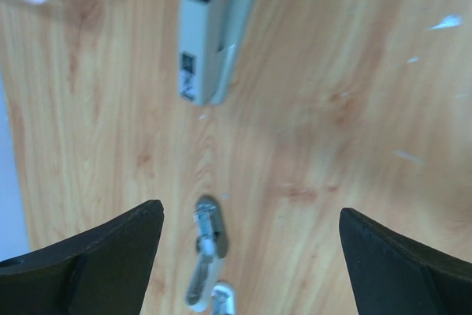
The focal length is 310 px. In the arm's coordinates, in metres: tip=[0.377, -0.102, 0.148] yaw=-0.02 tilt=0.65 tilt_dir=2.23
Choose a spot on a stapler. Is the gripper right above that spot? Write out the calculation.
Stapler: pixel (215, 7)
Going straight down, the gripper lands at: (320, 142)
Error right in the image ~ -0.070 m
Error up in the image ~ 0.100 m
Image right, in the arm's axes = (cos(yaw), sin(yaw)) = (cos(-0.02), sin(-0.02)) = (1.000, -0.020)
Image up, in the arm's axes = (-sin(yaw), cos(yaw)) = (0.020, 1.000)
Move = error right * image right + error up * image up = -0.070 * (1.000, -0.020) + 0.100 * (0.020, 1.000) = (-0.068, 0.101) m
New position = tip + move = (0.377, -0.102) + (-0.068, 0.101) = (0.309, -0.001) m
Distance to move = sqrt((-0.068)**2 + 0.101**2) = 0.122 m
Lined up (within 0.02 m)? 0.122 >= 0.02, so no
